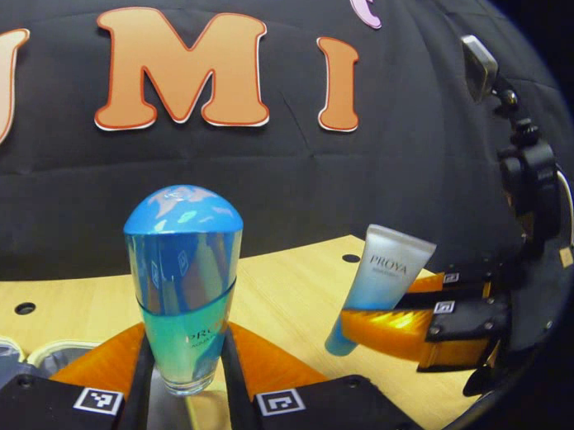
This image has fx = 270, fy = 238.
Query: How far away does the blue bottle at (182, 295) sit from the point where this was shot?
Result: It's 7.9 cm away.
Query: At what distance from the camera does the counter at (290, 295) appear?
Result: Roughly 54.7 cm.
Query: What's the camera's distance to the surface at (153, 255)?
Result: About 7.0 cm from the camera.
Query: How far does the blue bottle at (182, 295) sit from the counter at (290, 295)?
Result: Approximately 49.7 cm.
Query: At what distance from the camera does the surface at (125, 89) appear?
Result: Depth: 37.8 cm.
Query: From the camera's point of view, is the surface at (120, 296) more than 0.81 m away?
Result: no
